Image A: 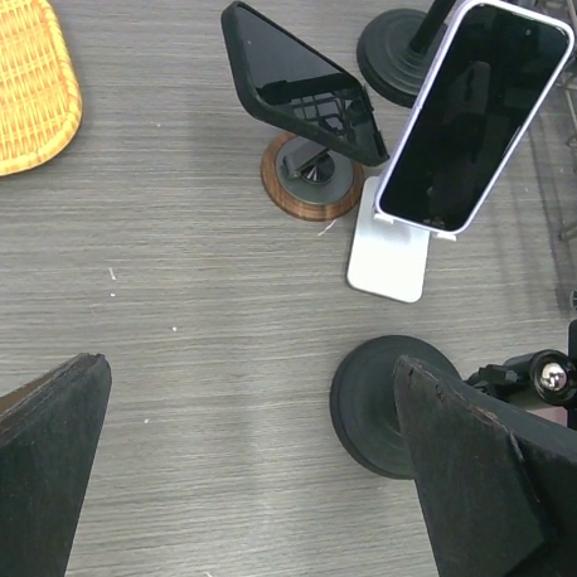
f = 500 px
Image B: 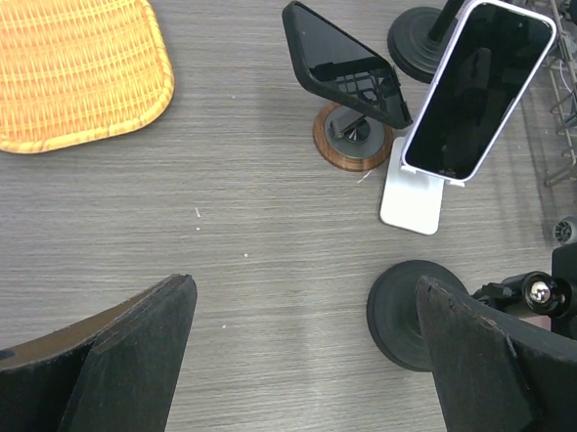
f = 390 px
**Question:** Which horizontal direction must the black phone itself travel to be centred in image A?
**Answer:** Left.

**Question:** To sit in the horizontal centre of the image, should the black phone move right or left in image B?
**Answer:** Left.

